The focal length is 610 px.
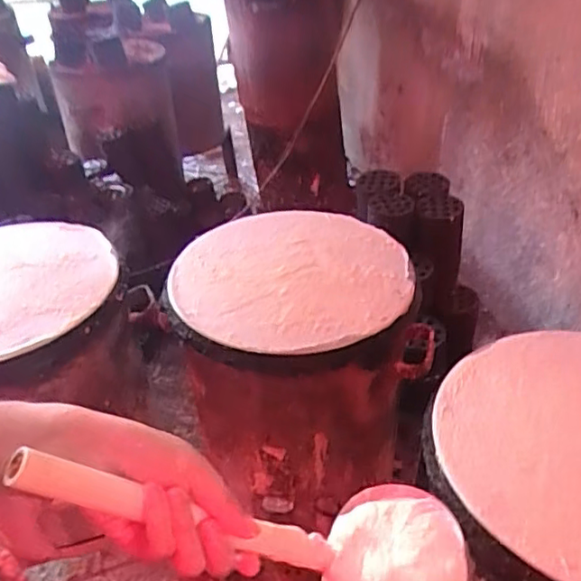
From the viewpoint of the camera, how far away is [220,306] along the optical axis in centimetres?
88.0

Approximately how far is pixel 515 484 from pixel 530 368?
20.4 centimetres

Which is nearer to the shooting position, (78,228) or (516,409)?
(516,409)

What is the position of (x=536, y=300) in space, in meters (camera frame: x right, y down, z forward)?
(0.753, 0.032, 1.868)

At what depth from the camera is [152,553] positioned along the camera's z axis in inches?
13.72

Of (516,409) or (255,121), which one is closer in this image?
(516,409)

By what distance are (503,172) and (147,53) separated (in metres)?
1.217

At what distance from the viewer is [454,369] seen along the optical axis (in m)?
0.806

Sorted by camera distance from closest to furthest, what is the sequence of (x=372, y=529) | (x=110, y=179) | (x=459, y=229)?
(x=372, y=529), (x=459, y=229), (x=110, y=179)

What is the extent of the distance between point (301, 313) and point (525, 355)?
0.313m

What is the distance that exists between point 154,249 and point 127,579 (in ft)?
2.825

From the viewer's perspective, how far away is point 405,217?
1.372 m

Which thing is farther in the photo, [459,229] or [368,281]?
[459,229]

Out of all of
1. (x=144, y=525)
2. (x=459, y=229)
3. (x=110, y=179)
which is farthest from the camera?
(x=110, y=179)

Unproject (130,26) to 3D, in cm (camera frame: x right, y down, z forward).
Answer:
(-56.1, -92.4, 213.6)

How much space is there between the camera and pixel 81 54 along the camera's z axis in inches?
73.85

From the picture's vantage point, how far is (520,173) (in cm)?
181.8

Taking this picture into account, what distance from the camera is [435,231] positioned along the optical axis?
4.438ft

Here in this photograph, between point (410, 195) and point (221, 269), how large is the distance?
1.995 feet

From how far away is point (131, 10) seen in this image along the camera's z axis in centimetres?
211.5

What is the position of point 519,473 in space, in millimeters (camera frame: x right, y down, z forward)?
(249, 199, 664)

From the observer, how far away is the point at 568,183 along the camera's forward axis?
1689 millimetres

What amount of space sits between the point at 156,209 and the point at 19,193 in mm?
401
